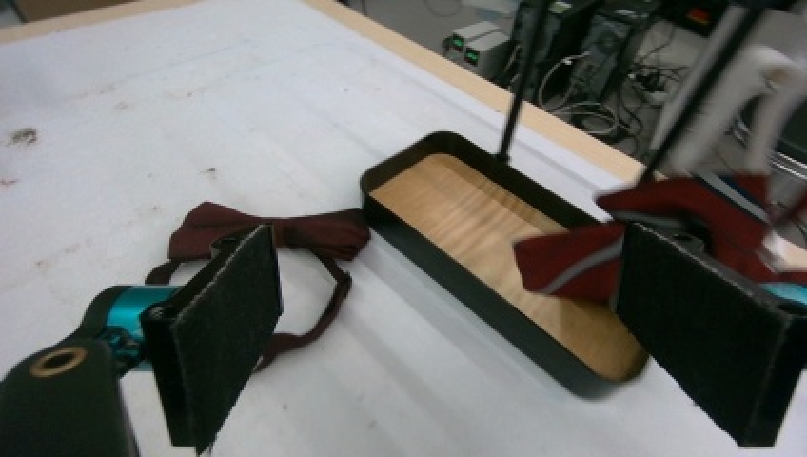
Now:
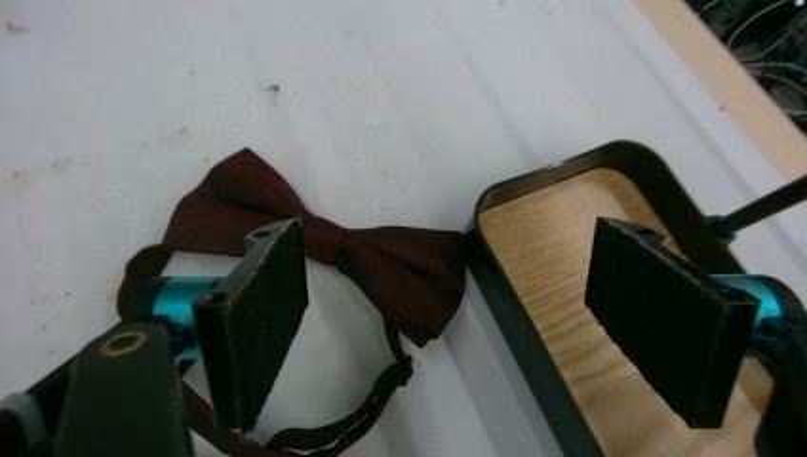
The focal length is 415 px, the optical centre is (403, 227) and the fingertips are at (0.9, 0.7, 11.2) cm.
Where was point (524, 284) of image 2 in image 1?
[410, 220]
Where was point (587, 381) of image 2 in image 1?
[462, 257]
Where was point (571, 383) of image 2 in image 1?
[453, 260]
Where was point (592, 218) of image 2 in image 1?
[436, 179]
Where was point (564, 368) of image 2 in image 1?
[446, 255]
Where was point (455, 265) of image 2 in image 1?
[362, 224]
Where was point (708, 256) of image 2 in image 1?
[505, 176]
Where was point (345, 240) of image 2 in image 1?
[287, 223]
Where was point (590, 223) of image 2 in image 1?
[436, 182]
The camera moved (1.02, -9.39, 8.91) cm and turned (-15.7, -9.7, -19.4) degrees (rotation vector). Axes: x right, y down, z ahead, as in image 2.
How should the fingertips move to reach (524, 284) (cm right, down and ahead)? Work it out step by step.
Match in image 1: (410, 220)
Lens distortion: small
Without the rotation = (410, 220) rotated by (15.7, 9.7, 19.4) degrees = (504, 119)
Shift in y = 119 - 284 = -165 px
Pixels from centre = 119 - 227 = -108 px
Depth = (focal length * move down - pixels from centre * move ahead) / shift = (415 * (-9.39) - (-108) * 8.91) / (-165) = (-3896.85 - (-962.28)) / (-165) = -2934.57 / (-165) = 17.8 cm
Right of the camera = (x - centre x) * depth / focal length = (524 - 403) * 17.8 / 415 = 5.2 cm
Down from the camera = (y - centre y) * depth / focal length = (284 - 227) * 17.8 / 415 = 2.4 cm
Offset = (right, down, depth) - fingertips = (5.2, 2.4, 17.8) - (0.9, 0.7, 11.2) = (4.3, 1.7, 6.6) cm
Between the fingers? no
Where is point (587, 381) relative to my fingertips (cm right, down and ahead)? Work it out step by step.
Match in image 1: (462, 257)
Lens distortion: small
Without the rotation = (462, 257) rotated by (15.7, 9.7, 19.4) degrees = (542, 174)
Shift in y = 174 - 381 = -207 px
Pixels from centre = 174 - 227 = -53 px
Depth = (focal length * move down - pixels from centre * move ahead) / shift = (415 * (-9.39) - (-53) * 8.91) / (-207) = (-3896.85 - (-472.23)) / (-207) = -3424.62 / (-207) = 16.5 cm
Right of the camera = (x - centre x) * depth / focal length = (587 - 403) * 16.5 / 415 = 7.3 cm
Down from the camera = (y - centre y) * depth / focal length = (381 - 227) * 16.5 / 415 = 6.1 cm
Offset = (right, down, depth) - fingertips = (7.3, 6.1, 16.5) - (0.9, 0.7, 11.2) = (6.4, 5.4, 5.3) cm
Between the fingers? no
